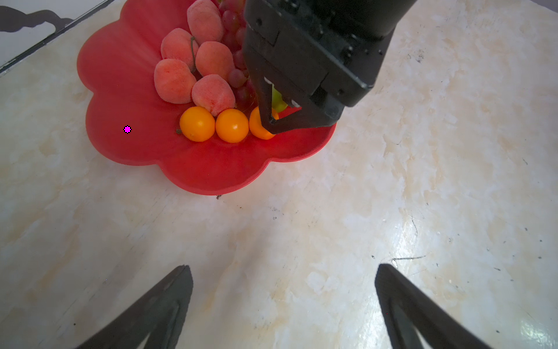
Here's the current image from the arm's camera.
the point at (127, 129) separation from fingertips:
17.7 centimeters
